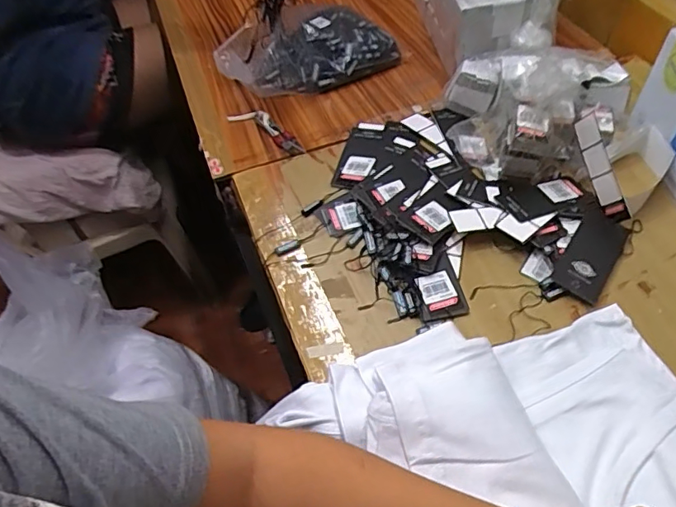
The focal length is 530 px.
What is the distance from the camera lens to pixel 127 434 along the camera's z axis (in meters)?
0.271

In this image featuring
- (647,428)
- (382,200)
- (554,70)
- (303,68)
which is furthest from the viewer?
(303,68)

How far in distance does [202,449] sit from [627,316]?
0.412m

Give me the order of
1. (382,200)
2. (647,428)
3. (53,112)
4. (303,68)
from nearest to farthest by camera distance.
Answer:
(647,428) < (382,200) < (303,68) < (53,112)

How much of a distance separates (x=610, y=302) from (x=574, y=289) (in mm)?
37

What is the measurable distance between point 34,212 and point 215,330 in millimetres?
582

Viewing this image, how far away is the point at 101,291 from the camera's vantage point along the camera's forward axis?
3.546 ft

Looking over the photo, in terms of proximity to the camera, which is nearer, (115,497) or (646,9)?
(115,497)

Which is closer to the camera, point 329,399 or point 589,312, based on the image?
point 329,399

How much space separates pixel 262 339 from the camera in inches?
59.33

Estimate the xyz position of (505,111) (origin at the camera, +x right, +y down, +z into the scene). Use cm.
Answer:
(19.3, -16.3, 60.3)

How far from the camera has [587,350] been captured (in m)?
0.483

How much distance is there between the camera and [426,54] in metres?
0.790

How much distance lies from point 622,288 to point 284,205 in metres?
0.374

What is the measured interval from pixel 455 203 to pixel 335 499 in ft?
1.167

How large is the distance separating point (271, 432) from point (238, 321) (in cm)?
120.2

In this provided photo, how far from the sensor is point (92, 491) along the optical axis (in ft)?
0.801

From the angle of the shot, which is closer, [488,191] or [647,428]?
[647,428]

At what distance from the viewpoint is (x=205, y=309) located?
1518 mm

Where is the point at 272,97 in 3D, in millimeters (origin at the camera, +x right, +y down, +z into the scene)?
(-95, -228, 771)

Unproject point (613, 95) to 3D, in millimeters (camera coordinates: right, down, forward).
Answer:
(339, -194, 639)

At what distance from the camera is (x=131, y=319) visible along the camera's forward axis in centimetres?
108.3

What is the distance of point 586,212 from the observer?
572mm
